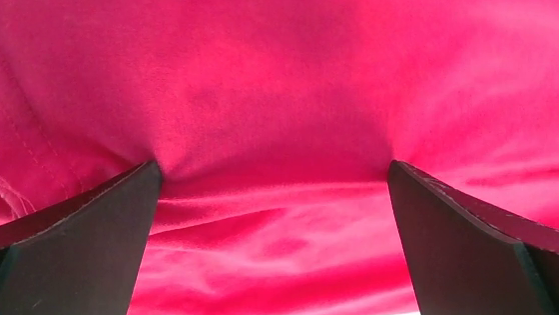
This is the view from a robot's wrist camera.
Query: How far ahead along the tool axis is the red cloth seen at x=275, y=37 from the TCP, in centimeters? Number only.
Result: 2.3
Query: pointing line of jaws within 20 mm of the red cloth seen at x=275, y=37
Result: No.
